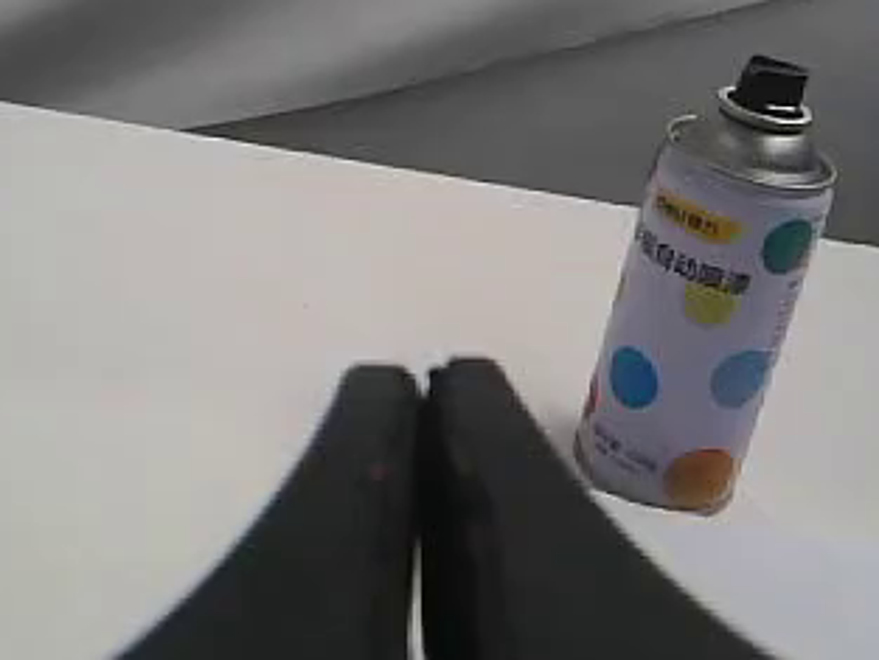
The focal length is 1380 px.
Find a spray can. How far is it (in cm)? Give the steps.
Location: (711, 332)
Endpoints: (627, 255), (792, 312)
Size in pixels = √((792 - 627)² + (312 - 255)²) = 175 px
Actual size ≈ 5.8 cm
Distance = focal length · actual size / size in pixels = 1380 · 5.8 / 175 = 45.7 cm
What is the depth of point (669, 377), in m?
0.474
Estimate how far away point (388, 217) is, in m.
0.672
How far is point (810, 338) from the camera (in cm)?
63.8
